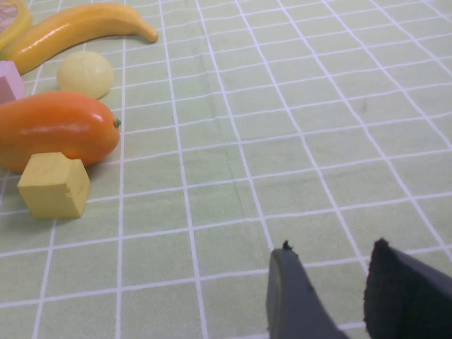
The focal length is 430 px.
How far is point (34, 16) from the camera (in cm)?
57.4
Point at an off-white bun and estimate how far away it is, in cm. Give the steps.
Location: (86, 73)
Endpoints: (59, 66), (113, 80)
Apparent span = √((113 − 59)² + (80 − 66)²) = 56 px
Real span ≈ 5.1 cm
Distance = focal length × real span ÷ apparent span = 430 × 5.1 ÷ 56 = 39.2 cm
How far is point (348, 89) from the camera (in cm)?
34.8
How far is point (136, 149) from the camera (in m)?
0.336
